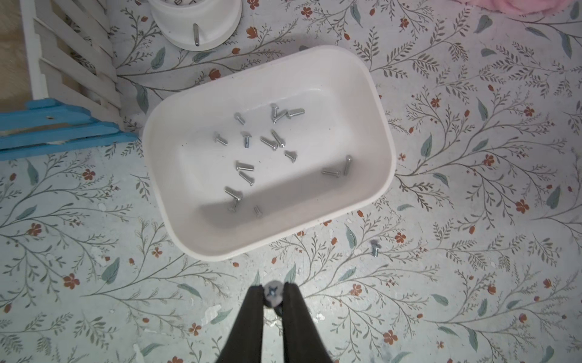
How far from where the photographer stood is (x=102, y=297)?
254 millimetres

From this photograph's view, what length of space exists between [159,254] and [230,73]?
239 millimetres

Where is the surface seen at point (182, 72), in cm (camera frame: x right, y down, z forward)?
(-12.7, -13.4, 26.9)

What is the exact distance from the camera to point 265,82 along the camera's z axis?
22.5cm

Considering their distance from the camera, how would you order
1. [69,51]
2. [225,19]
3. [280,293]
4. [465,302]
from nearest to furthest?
[280,293] → [69,51] → [225,19] → [465,302]

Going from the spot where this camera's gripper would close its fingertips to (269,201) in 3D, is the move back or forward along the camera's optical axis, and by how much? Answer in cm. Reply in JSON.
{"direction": "forward", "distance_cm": 17.1}

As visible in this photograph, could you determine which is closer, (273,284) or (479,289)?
(273,284)

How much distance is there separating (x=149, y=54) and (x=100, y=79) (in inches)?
2.63

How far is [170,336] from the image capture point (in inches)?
10.05

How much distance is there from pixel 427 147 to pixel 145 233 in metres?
0.385

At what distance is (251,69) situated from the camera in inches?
8.01

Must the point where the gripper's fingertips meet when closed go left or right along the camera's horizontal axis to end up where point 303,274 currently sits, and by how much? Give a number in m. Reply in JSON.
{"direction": "right", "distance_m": 0.032}

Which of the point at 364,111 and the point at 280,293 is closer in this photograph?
the point at 280,293

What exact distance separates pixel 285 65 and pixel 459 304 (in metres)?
0.359

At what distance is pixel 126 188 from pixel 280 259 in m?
0.214

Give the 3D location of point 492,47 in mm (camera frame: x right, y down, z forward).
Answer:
(297, -173, 283)

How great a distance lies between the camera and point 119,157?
26.3cm

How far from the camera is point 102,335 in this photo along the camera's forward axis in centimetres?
25.2

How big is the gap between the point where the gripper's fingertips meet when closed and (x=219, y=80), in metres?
0.188

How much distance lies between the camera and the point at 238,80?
20.9 cm

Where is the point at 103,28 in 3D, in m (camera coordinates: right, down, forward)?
(-0.220, -0.180, 0.256)

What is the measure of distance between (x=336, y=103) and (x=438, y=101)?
143 millimetres

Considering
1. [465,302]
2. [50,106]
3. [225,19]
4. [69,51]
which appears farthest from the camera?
[465,302]

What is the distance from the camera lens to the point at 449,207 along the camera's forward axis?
274mm

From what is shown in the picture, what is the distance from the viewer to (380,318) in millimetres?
268

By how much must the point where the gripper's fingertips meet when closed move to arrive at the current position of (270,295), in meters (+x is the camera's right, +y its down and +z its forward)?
(-0.003, -0.007, -0.013)

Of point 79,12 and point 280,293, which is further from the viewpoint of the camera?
point 79,12
